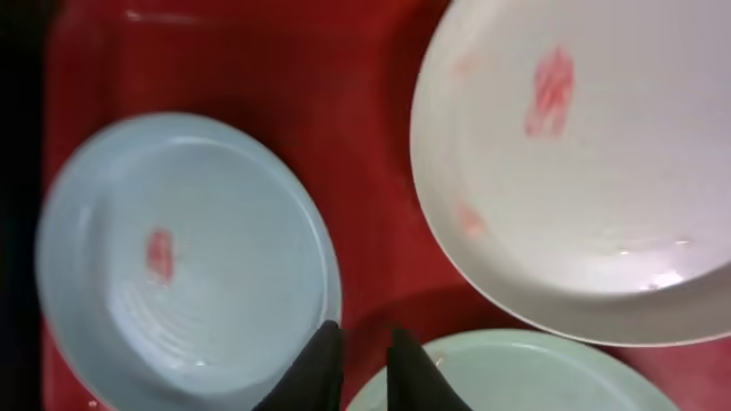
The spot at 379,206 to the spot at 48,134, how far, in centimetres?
20.1

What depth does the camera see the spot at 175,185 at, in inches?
8.6

